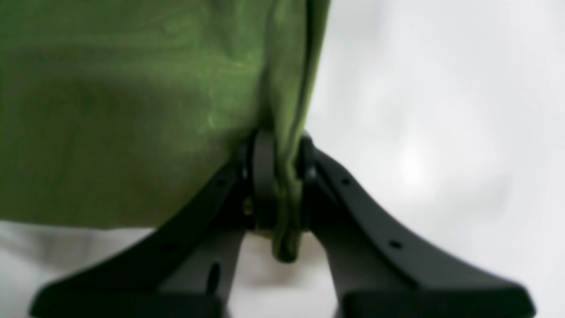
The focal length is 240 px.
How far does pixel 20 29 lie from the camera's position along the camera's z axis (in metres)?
0.10

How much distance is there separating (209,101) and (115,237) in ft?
0.27

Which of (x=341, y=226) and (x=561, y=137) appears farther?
(x=561, y=137)

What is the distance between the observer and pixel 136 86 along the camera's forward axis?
0.11 meters

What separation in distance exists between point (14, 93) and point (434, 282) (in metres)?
0.17

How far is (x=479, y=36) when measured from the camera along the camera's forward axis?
0.405 ft

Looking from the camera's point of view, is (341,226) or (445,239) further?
(445,239)

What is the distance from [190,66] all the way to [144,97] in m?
0.03

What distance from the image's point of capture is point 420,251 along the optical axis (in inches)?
2.18

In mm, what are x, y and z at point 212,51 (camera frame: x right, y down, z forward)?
(-33, -50, 112)

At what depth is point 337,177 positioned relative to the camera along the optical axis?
0.276ft

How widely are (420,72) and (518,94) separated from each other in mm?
52

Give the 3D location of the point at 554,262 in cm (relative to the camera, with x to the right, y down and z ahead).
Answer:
(15.4, 5.8, 13.3)

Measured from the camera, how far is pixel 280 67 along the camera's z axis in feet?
0.36

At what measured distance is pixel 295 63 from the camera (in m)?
0.11

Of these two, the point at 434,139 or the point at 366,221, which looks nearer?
the point at 366,221

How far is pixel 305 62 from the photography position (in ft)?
0.36

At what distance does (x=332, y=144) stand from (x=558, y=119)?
120mm

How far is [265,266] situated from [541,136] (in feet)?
0.54

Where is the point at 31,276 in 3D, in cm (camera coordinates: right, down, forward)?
(-13.8, 6.4, 13.0)

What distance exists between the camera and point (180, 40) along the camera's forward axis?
0.11 meters
